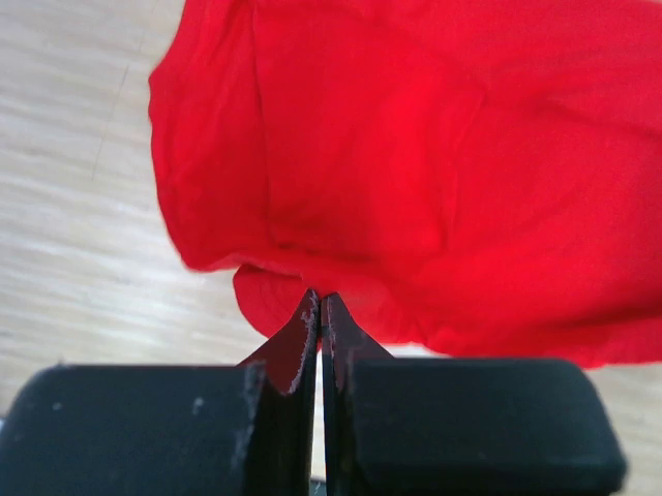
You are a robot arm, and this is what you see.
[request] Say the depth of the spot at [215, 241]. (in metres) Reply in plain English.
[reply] The estimated depth of the spot at [215, 241] from the camera is 0.346m.
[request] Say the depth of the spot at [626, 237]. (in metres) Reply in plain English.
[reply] The estimated depth of the spot at [626, 237] from the camera is 0.370m.
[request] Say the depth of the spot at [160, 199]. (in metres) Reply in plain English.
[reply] The estimated depth of the spot at [160, 199] from the camera is 0.343m.
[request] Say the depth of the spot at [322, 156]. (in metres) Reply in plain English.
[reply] The estimated depth of the spot at [322, 156] from the camera is 0.345m.
